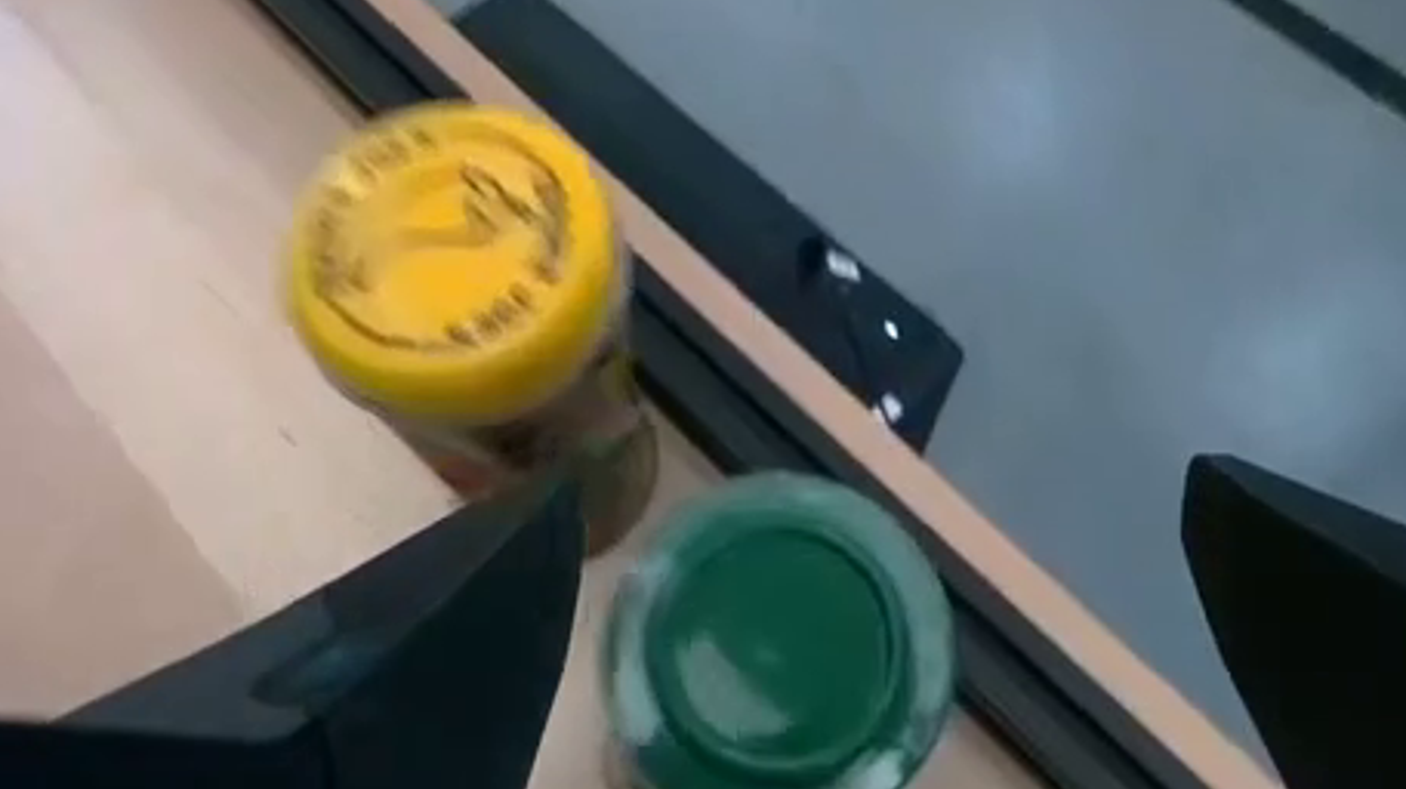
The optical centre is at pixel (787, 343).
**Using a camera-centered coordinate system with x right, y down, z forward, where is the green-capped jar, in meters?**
(-0.001, 0.040, 0.129)

